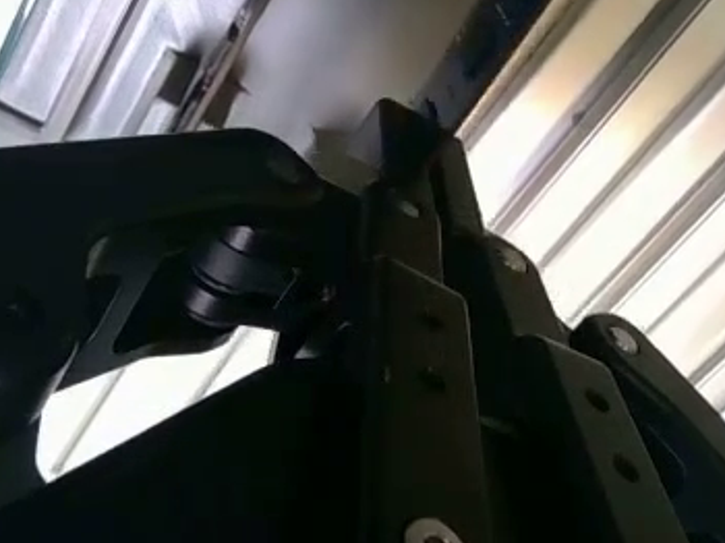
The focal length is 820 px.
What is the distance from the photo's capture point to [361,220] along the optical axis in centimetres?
11.2

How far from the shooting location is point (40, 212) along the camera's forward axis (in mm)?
85

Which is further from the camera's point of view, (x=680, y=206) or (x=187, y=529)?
(x=680, y=206)

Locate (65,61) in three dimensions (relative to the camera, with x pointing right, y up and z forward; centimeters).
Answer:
(-6.2, 4.4, 16.9)

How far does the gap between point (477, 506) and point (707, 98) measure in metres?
0.153

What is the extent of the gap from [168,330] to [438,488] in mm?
49

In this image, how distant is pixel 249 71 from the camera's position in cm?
17.8

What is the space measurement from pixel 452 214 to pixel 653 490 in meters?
0.057

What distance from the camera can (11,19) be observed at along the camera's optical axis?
0.162 metres

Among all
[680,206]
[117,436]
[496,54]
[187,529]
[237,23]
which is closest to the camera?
[187,529]

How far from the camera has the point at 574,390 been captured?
90mm

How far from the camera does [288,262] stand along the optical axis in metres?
0.111

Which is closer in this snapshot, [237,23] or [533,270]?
[533,270]

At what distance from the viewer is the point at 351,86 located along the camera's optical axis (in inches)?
7.09

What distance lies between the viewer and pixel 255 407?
82mm

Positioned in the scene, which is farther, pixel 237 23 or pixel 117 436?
pixel 117 436

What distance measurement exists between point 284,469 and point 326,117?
0.392 feet

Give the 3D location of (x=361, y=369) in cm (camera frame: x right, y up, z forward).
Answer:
(0.0, -1.0, 8.2)

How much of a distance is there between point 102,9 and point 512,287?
104 millimetres

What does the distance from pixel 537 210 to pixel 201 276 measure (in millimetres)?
121

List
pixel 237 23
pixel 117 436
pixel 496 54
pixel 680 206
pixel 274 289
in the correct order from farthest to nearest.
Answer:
pixel 117 436
pixel 680 206
pixel 237 23
pixel 496 54
pixel 274 289

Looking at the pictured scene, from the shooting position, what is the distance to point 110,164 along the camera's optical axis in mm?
96

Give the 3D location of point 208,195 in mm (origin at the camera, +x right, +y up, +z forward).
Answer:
(-19, 9, 100)
